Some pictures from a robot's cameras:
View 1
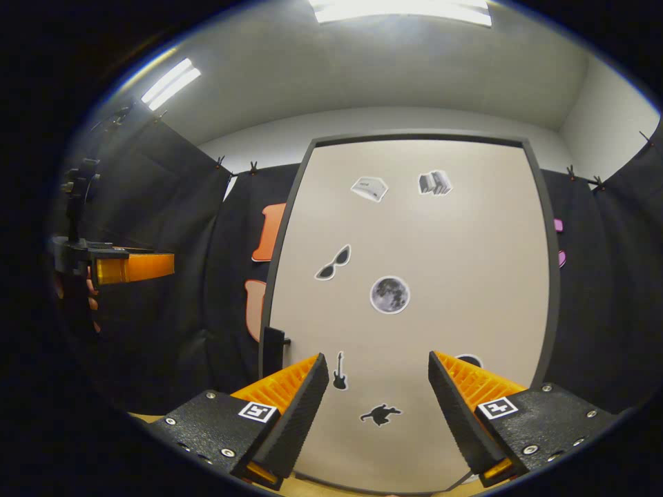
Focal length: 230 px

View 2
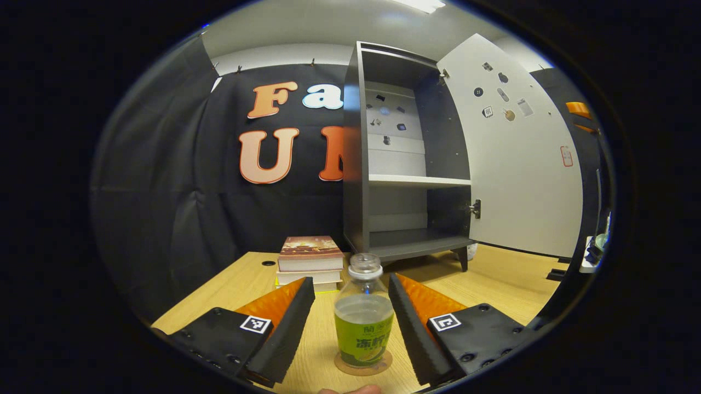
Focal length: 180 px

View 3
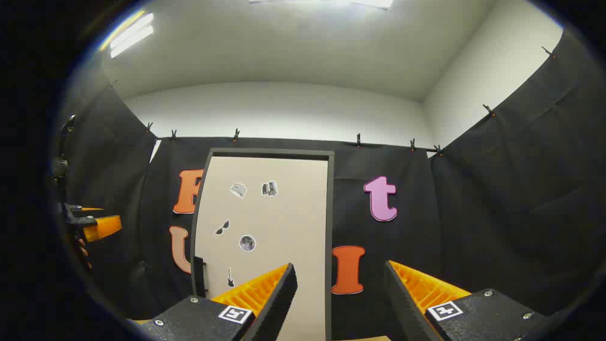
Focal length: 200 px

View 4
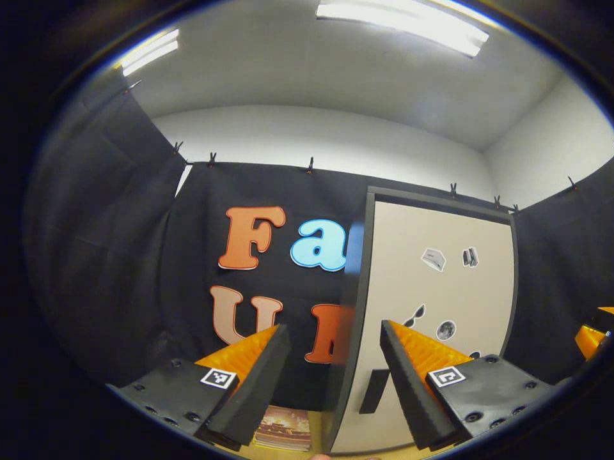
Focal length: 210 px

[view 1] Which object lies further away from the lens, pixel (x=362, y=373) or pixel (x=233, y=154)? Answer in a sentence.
Between pixel (x=233, y=154) and pixel (x=362, y=373), the one that lies farther from the camera is pixel (x=233, y=154).
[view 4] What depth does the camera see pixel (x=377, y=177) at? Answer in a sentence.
From the look of it, pixel (x=377, y=177) is 0.900 m from the camera.
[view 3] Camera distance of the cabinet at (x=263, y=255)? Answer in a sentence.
The depth of the cabinet at (x=263, y=255) is 0.433 m.
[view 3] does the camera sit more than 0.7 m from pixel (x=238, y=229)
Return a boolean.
false
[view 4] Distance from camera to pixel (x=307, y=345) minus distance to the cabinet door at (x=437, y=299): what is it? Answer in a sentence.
The depth gap between the cabinet door at (x=437, y=299) and the farther pixel (x=307, y=345) is 0.347 m.
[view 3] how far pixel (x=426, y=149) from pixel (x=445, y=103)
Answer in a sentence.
distance from pixel (x=426, y=149) to pixel (x=445, y=103) is roughly 1.009 m
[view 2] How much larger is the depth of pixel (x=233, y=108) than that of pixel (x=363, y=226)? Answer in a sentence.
The depth of pixel (x=233, y=108) exceeds that of pixel (x=363, y=226) by 0.312 m.
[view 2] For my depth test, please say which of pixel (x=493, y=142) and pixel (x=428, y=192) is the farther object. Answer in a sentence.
Between pixel (x=428, y=192) and pixel (x=493, y=142), the one that lies farther from the camera is pixel (x=428, y=192).
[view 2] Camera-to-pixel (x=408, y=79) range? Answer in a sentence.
Pixel (x=408, y=79) has a depth from the camera of 0.610 m.
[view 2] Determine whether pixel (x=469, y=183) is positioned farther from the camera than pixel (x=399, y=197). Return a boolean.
false
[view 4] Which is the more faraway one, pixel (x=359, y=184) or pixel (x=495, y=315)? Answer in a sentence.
Between pixel (x=359, y=184) and pixel (x=495, y=315), the one lying at greater depth is pixel (x=359, y=184).
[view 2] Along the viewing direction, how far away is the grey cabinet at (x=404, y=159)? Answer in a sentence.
Along the camera's viewing axis, the grey cabinet at (x=404, y=159) is 0.675 m out.
